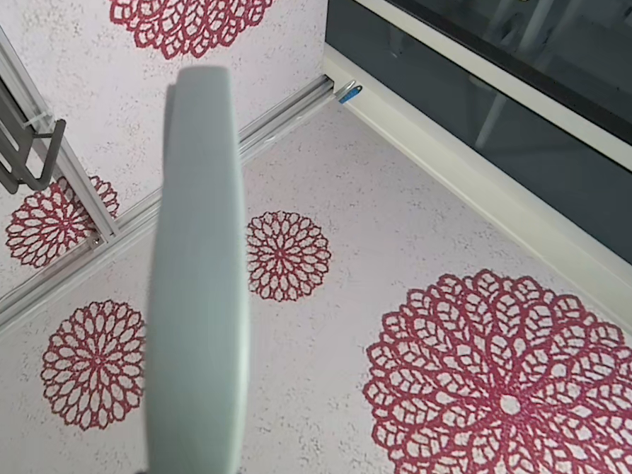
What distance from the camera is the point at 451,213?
90.8 cm

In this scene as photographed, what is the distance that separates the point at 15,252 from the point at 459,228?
0.757 meters

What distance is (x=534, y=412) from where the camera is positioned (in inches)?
30.12

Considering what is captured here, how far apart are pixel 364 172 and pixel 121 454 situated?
62.5cm

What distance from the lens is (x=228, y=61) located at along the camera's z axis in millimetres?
789

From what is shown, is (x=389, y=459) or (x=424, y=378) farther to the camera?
(x=424, y=378)

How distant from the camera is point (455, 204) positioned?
91.5cm

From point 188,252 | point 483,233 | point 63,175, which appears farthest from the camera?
point 483,233

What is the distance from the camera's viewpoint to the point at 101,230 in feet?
2.593

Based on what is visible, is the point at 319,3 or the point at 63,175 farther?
the point at 319,3

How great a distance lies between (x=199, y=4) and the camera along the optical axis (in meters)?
0.672

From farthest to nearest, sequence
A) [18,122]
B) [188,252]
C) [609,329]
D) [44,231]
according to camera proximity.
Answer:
[609,329] → [44,231] → [18,122] → [188,252]

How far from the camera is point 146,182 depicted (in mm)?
841

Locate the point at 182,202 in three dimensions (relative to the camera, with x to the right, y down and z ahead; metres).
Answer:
(-0.018, -0.004, 0.062)

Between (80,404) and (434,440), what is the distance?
539 millimetres

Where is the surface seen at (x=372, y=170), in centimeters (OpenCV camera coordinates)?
(9.1, -11.6, 94.5)

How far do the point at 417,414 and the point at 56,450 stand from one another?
0.553 m

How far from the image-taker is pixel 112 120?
0.687 m

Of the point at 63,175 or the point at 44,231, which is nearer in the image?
the point at 63,175

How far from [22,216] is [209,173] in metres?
0.769

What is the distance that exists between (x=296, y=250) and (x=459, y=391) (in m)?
0.314

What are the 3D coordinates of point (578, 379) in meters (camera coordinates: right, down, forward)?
(0.343, 0.184, 0.789)

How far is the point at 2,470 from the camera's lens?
0.667 meters
